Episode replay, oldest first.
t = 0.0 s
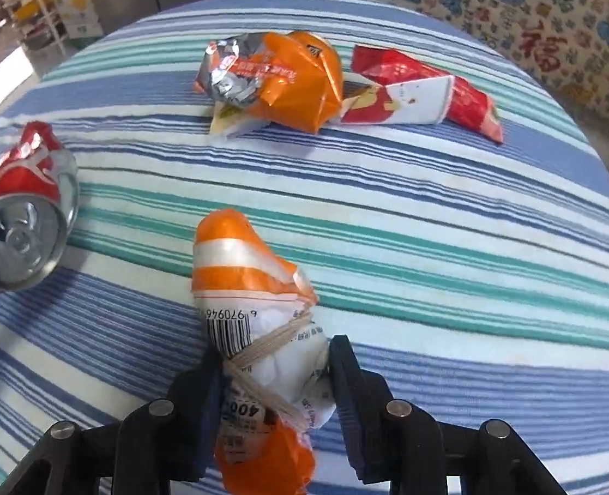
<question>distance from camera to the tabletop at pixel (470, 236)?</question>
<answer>The depth is 180 mm.</answer>
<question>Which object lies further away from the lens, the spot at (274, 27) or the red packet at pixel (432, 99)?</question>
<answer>The spot at (274, 27), it's more distant.</answer>
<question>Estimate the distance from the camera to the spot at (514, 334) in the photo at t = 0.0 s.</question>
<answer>That's 152 mm.</answer>
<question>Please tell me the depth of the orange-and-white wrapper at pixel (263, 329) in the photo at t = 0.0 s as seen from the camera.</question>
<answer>Estimated at 94 mm.</answer>
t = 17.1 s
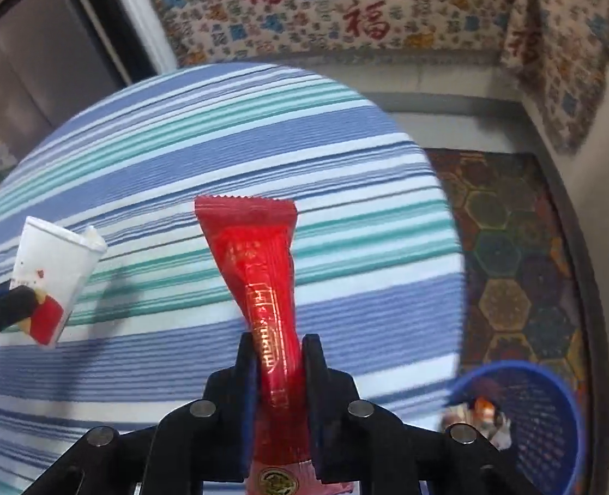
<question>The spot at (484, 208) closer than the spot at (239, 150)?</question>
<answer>no</answer>
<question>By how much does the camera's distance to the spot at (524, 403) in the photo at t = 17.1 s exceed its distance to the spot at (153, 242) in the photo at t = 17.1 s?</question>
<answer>By about 156 mm.</answer>
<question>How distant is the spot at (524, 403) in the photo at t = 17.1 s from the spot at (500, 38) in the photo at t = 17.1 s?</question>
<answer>Close to 881 mm.</answer>
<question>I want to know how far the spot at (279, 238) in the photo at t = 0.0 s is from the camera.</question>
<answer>The depth is 177 mm.</answer>
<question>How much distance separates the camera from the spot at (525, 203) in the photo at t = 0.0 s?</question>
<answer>I'd estimate 194 mm.</answer>
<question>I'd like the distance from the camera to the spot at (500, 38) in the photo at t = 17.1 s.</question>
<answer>680 mm.</answer>
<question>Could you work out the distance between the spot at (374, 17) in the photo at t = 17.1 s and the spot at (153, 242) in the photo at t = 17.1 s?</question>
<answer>Somewhere around 805 mm.</answer>
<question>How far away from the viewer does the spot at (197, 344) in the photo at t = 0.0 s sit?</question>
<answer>It's about 149 mm away.</answer>
